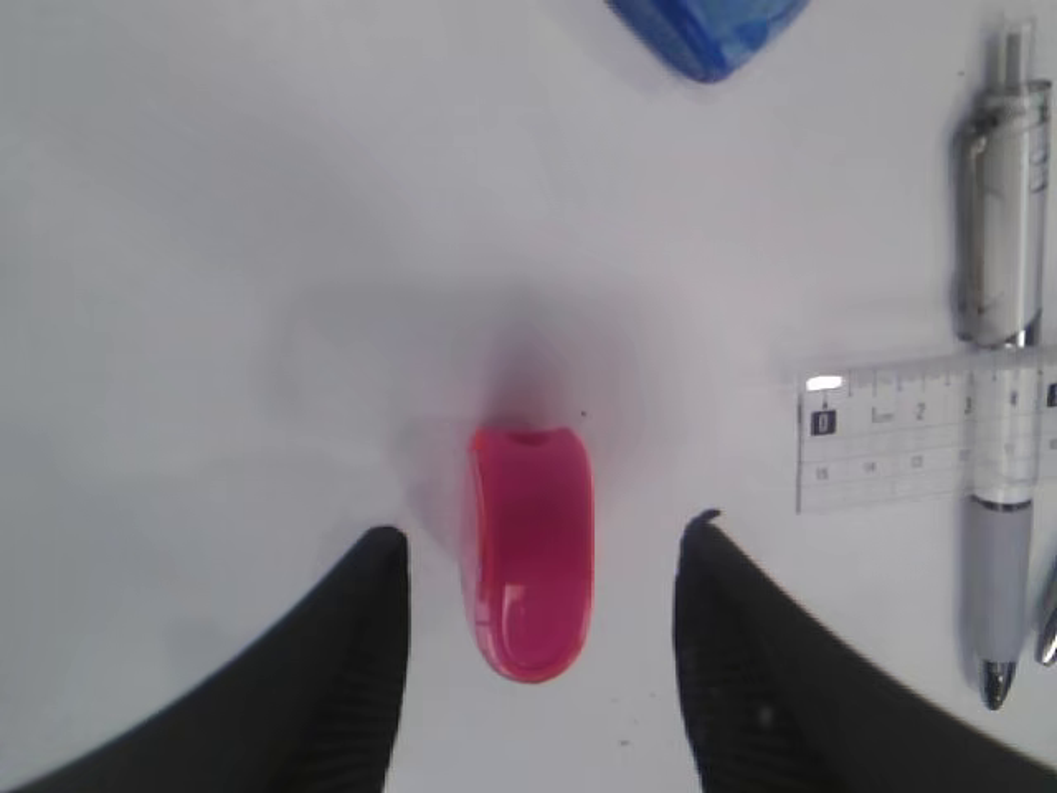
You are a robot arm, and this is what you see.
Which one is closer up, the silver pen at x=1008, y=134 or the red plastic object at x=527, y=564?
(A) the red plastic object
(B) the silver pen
(A) the red plastic object
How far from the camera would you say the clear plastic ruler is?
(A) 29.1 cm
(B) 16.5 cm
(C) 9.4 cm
(B) 16.5 cm
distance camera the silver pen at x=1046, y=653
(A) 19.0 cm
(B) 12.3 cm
(A) 19.0 cm
